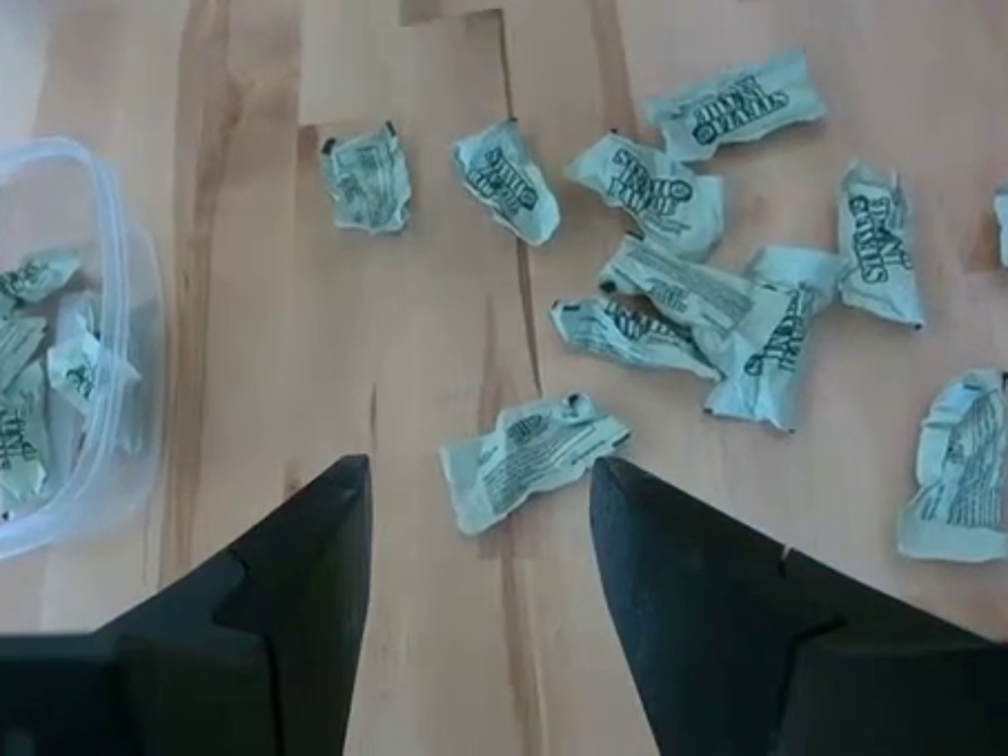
Input: If the green packet at 759,98 and the container at 27,201 were each packed in a box cut exactly to size, which box would the container at 27,201 go into, the bigger box or the smaller box?
Output: the bigger box
Input: A case fits the container at 27,201 snugly. Would there be room to spare if the green packet at 759,98 were put in it instead?
Output: yes
